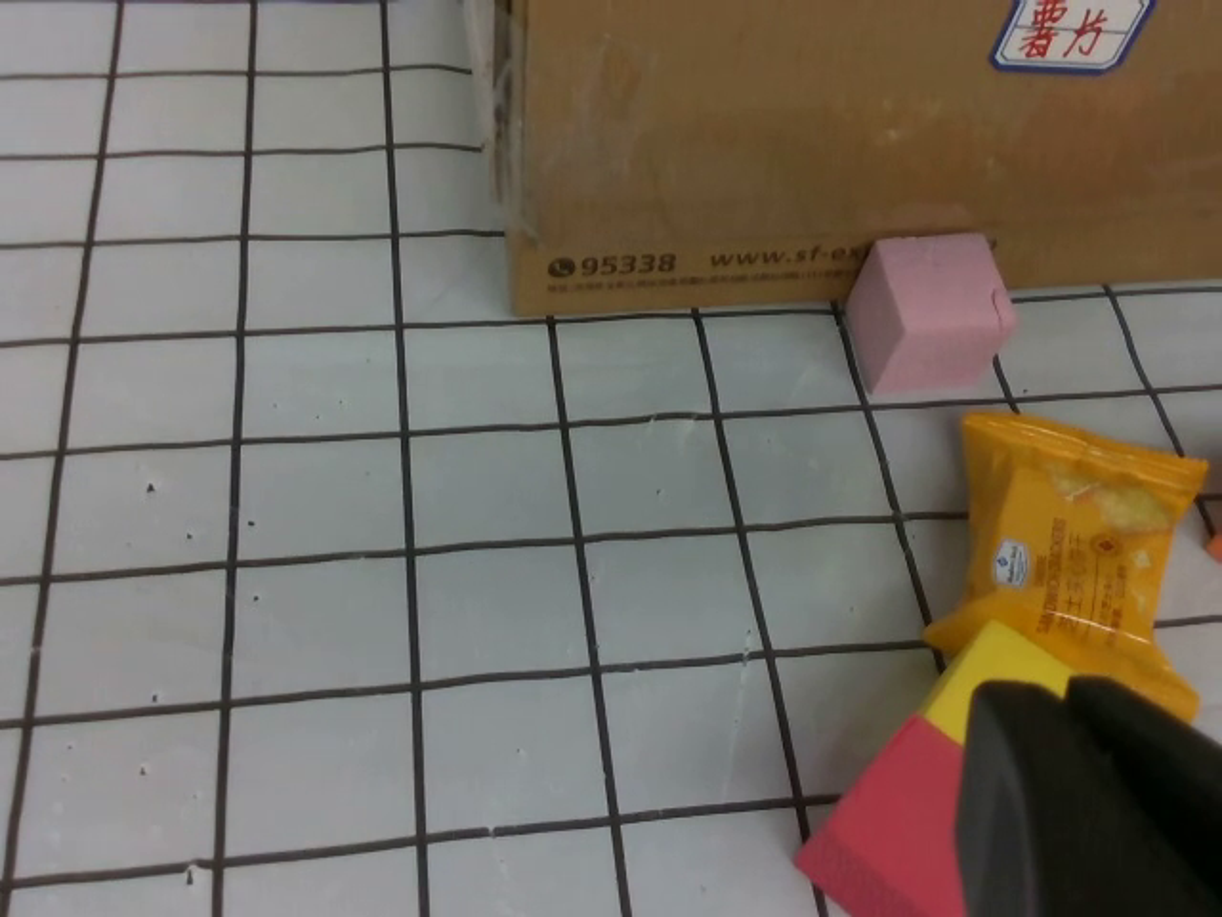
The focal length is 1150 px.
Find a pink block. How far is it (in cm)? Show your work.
Position in the image: (930, 314)
Edges: (849, 319), (1011, 306)
Span in pixels = sqrt((1011 - 849)^2 + (319 - 306)^2) = 163 px
Real span: about 5.2 cm
Distance from the camera = focal length * real span / span in pixels = 1150 * 5.2 / 163 = 36.7 cm
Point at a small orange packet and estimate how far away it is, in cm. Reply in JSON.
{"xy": [1075, 514], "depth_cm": 33.5}
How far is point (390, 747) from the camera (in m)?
0.311
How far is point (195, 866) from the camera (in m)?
0.291
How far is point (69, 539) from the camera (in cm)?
33.5
